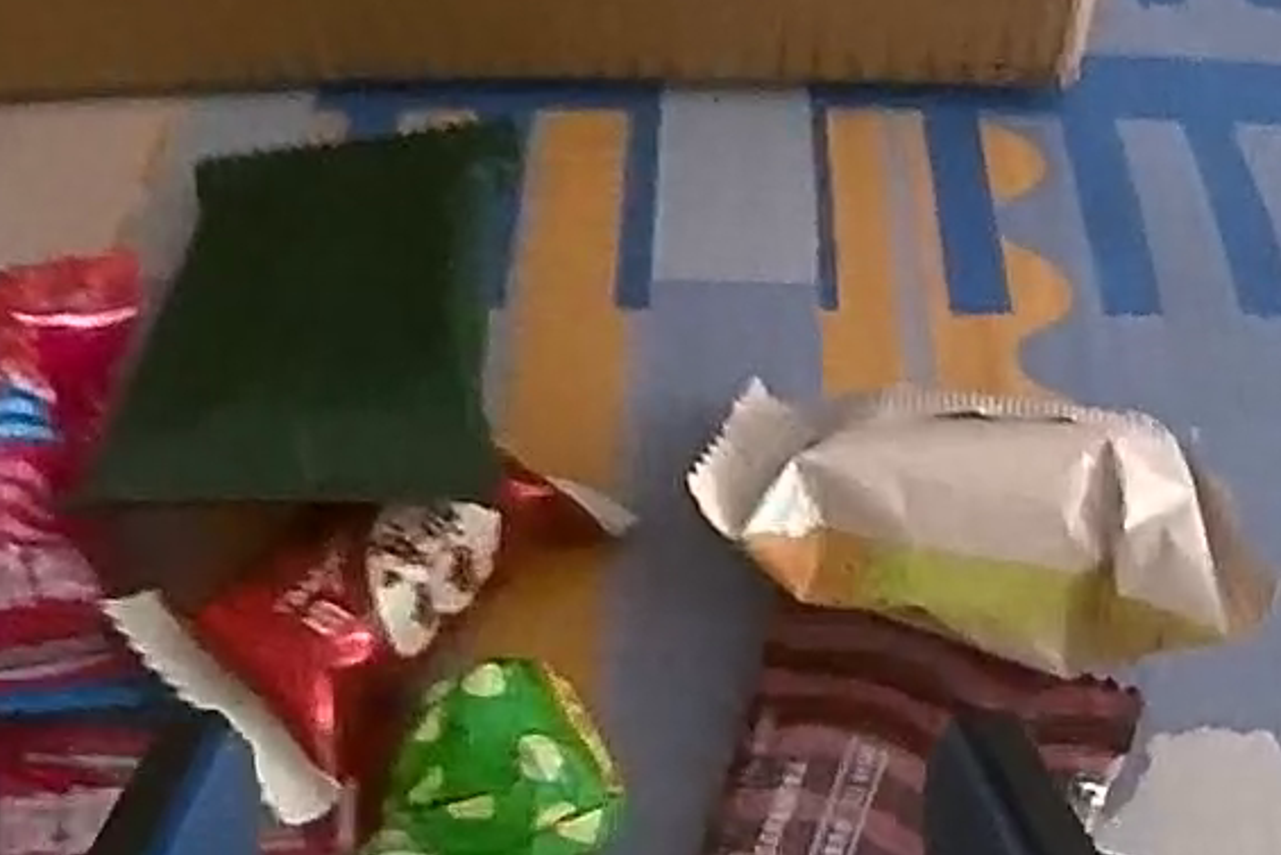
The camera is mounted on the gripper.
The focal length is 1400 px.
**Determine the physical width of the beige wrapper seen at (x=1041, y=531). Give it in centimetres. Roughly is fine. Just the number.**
3

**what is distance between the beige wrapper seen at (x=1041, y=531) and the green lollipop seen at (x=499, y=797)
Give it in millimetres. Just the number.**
63

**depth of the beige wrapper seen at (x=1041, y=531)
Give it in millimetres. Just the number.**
143

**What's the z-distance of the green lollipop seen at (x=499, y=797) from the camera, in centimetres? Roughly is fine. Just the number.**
14

